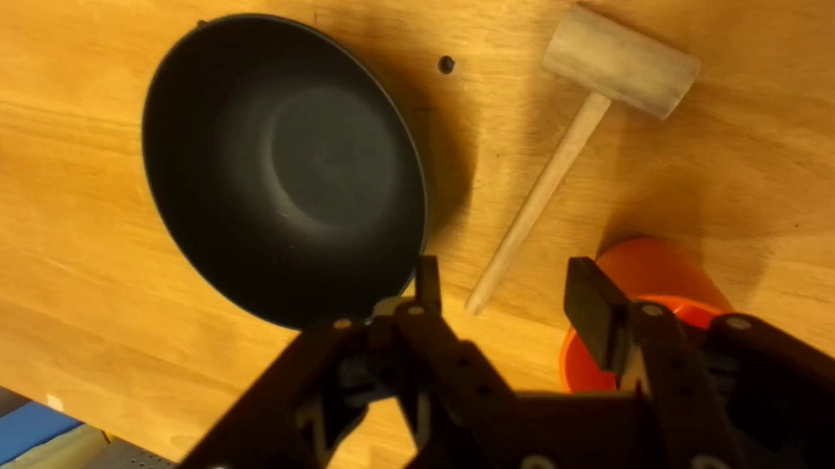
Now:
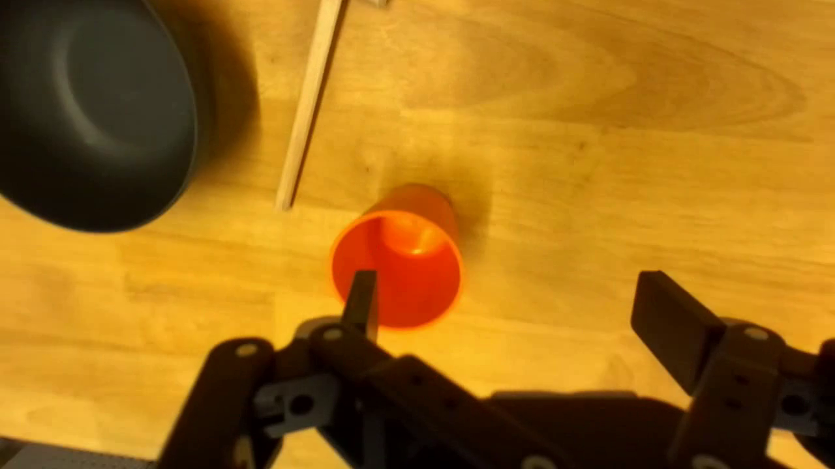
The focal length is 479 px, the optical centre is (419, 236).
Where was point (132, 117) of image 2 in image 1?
[328, 194]
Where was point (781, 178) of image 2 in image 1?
out of view
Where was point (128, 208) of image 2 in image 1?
[319, 297]
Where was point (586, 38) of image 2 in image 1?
out of view
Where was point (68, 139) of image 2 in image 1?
[262, 209]
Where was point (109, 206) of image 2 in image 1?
[299, 291]
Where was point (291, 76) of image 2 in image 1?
[516, 176]
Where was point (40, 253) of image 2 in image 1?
[210, 302]
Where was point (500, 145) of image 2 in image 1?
[773, 289]
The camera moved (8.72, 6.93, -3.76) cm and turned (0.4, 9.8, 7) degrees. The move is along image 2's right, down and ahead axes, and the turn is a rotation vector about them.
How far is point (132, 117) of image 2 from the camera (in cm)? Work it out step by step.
In image 1: (328, 194)
Lens distortion: small
Corrected for the turn = (328, 194) rotated by (-0.4, -9.8, -7) degrees = (235, 212)
Disparity in x = 235 - 132 = 103 px
Pixels from centre = 235 - 419 = -184 px
Depth = (focal length * move right - pixels from centre * move ahead) / disparity = (479 * 8.72 - (-184) * (-3.76)) / 103 = (4176.88 - 691.84) / 103 = 3485.04 / 103 = 33.8 cm
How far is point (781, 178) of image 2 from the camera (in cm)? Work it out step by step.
In image 1: out of view, so can't triangulate
Estimated depth: about 29.8 cm
